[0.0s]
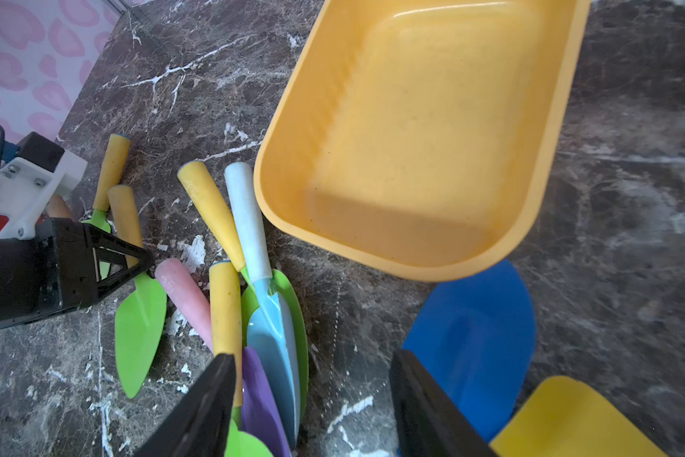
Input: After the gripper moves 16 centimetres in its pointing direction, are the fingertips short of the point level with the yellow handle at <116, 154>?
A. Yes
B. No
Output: A
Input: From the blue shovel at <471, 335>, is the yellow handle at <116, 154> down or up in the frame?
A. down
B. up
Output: B
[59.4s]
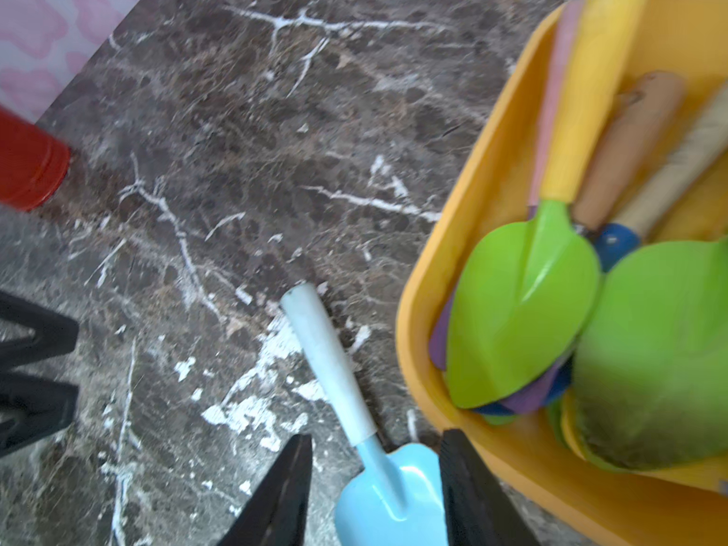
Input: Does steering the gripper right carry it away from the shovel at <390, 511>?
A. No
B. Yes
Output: A
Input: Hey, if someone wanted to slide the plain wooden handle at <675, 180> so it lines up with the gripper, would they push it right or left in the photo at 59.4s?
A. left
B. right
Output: A
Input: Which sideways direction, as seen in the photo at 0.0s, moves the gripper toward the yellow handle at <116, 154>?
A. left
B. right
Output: A
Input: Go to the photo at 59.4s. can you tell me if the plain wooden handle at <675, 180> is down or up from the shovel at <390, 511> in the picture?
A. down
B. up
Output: B
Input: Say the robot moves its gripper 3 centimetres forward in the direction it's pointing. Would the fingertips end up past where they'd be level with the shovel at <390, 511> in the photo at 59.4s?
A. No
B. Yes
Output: A
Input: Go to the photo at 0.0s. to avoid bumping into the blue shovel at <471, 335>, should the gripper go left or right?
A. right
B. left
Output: B
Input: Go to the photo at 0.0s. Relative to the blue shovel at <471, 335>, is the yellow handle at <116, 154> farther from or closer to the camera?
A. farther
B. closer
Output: A
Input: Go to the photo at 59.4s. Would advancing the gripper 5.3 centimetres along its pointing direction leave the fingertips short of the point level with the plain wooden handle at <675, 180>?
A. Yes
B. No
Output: A
